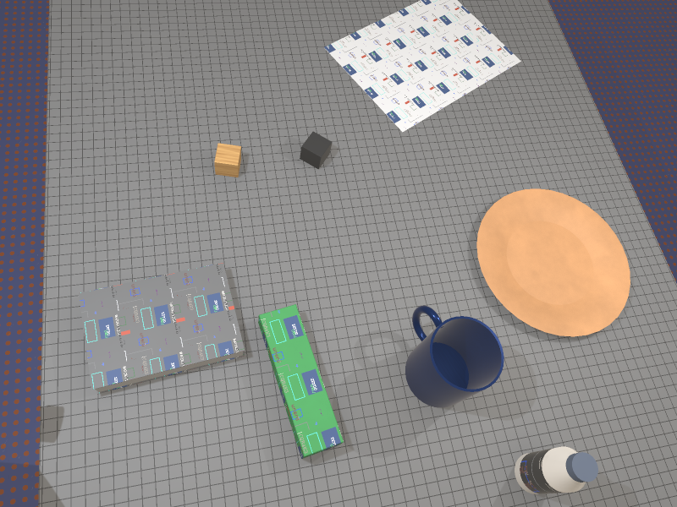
The nearer to the camera, of the box at (299, 381) and the plate at (553, 262), is the box.
The nearer to the camera, of the point at (2, 204) and the cube at (316, 149), is the cube at (316, 149).
The nearer to the camera, of the point at (32, 375) and the point at (575, 408), is the point at (575, 408).
The nearer to the camera, of the point at (587, 209) and the point at (316, 409), is the point at (316, 409).
The nearer to the camera, of the point at (222, 305) and the point at (26, 172), is the point at (222, 305).
